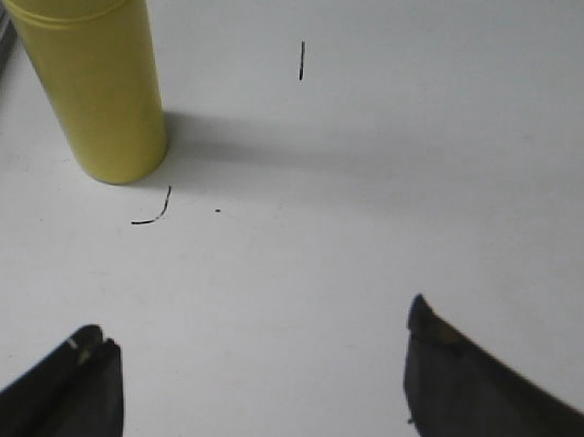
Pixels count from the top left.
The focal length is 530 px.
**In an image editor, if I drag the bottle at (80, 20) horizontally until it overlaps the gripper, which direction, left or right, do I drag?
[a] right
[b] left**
[a] right

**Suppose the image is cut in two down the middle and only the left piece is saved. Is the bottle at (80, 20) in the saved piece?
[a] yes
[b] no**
[a] yes

